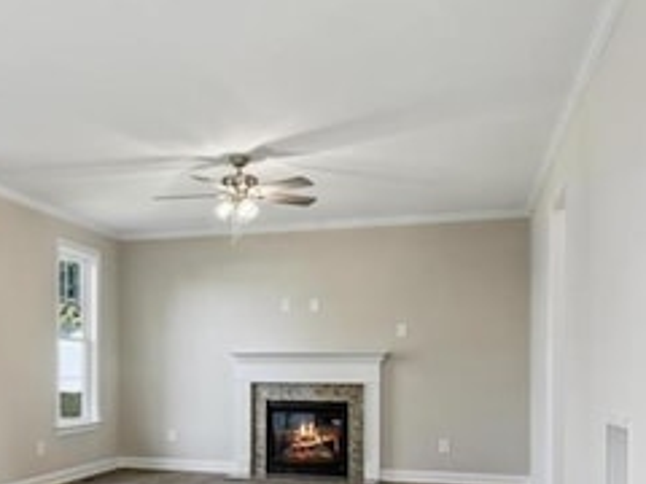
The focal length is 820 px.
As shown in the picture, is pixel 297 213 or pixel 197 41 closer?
pixel 197 41

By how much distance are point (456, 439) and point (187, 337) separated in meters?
2.91

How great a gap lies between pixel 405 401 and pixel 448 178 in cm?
243

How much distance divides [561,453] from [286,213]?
11.4 ft

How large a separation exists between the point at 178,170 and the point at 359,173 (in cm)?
140

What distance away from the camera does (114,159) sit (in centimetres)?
596

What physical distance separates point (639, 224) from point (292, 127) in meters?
2.51

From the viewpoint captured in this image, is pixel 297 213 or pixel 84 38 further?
pixel 297 213

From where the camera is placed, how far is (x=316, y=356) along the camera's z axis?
8.44 m

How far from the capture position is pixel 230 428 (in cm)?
857

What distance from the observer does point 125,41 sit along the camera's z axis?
3.92 m

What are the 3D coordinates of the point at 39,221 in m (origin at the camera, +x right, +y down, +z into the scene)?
(-2.59, -0.21, 7.31)

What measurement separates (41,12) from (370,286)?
5.47 metres

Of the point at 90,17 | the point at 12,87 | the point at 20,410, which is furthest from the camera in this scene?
the point at 20,410

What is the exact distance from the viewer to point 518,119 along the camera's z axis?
5507 mm

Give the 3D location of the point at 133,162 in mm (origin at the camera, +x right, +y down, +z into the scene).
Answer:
(-1402, -583, 6051)

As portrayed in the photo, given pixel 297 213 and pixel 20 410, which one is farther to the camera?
pixel 297 213

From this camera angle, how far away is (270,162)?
6263 mm

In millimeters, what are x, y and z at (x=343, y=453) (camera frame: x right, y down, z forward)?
(187, 2135, 8351)

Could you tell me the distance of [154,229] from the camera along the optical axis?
8731 mm

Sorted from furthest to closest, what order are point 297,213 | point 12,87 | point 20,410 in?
point 297,213, point 20,410, point 12,87

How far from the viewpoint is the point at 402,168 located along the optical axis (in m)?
6.63

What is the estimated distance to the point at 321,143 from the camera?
19.1 ft
